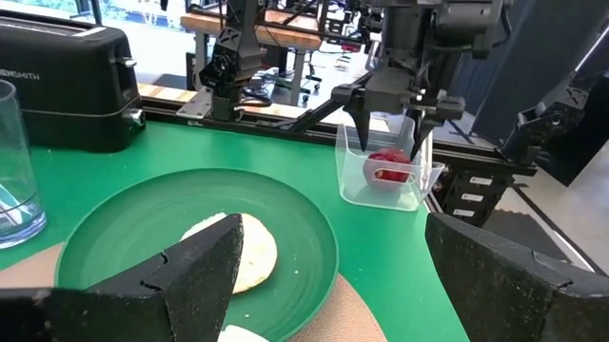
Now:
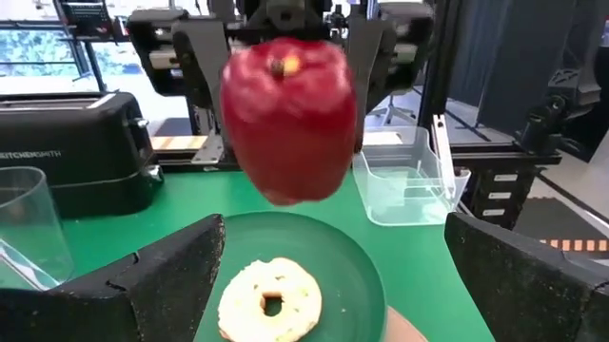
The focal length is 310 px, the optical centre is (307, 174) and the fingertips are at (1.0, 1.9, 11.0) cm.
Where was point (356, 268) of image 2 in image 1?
[316, 235]
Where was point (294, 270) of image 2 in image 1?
[256, 227]
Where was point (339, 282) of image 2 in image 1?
[297, 247]
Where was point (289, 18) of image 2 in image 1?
out of view
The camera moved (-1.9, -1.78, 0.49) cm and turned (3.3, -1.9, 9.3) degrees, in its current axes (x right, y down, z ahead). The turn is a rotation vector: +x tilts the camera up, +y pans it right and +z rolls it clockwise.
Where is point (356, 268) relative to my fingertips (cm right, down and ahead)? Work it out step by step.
In image 1: (316, 235)
Lens distortion: small
Without the rotation = (316, 235) rotated by (-3.3, 1.9, -9.3) degrees = (338, 251)
Shift in x = 338 - 356 = -18 px
Pixels from centre = 338 - 307 = 31 px
Depth = (focal length * move right - pixels from centre * move ahead) / shift = (310 * (-1.9) - 31 * 0.49) / (-18) = (-589 - 15.19) / (-18) = -604.19 / (-18) = 33.6 cm
Right of the camera = (x - centre x) * depth / focal length = (356 - 307) * 33.6 / 310 = 5.3 cm
Down from the camera = (y - centre y) * depth / focal length = (268 - 174) * 33.6 / 310 = 10.2 cm
Offset = (right, down, depth) - fingertips = (5.3, 10.2, 33.6) - (1.0, 1.9, 11.0) = (4.3, 8.3, 22.6) cm
Between the fingers? no
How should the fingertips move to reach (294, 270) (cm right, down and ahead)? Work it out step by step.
In image 1: (256, 227)
Lens distortion: small
Without the rotation = (256, 227) rotated by (-3.3, 1.9, -9.3) degrees = (277, 252)
Shift in y = 252 - 270 = -18 px
Pixels from centre = 252 - 174 = 78 px
Depth = (focal length * move down - pixels from centre * move ahead) / shift = (310 * (-1.78) - 78 * 0.49) / (-18) = (-551.8 - 38.22) / (-18) = -590.02 / (-18) = 32.8 cm
Right of the camera = (x - centre x) * depth / focal length = (294 - 307) * 32.8 / 310 = -1.4 cm
Down from the camera = (y - centre y) * depth / focal length = (270 - 174) * 32.8 / 310 = 10.2 cm
Offset = (right, down, depth) - fingertips = (-1.4, 10.2, 32.8) - (1.0, 1.9, 11.0) = (-2.4, 8.3, 21.8) cm
Between the fingers? no
